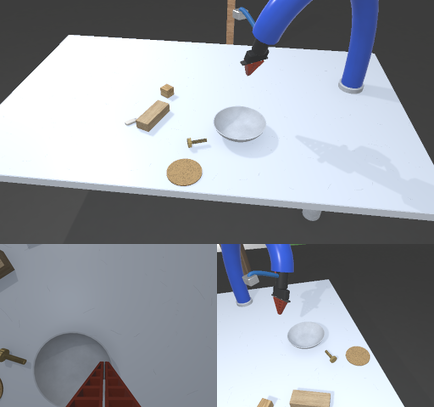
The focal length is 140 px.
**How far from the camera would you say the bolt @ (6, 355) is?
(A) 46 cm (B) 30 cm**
B

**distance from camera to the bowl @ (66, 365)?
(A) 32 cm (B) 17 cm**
A

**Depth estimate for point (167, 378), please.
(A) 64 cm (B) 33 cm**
B

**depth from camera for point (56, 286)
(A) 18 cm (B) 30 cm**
B

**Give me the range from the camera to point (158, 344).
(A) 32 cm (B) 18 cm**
A

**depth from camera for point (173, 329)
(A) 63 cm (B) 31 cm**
B

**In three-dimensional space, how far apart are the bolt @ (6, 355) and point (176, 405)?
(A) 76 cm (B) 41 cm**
B

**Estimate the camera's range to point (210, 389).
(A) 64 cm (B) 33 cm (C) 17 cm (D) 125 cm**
B

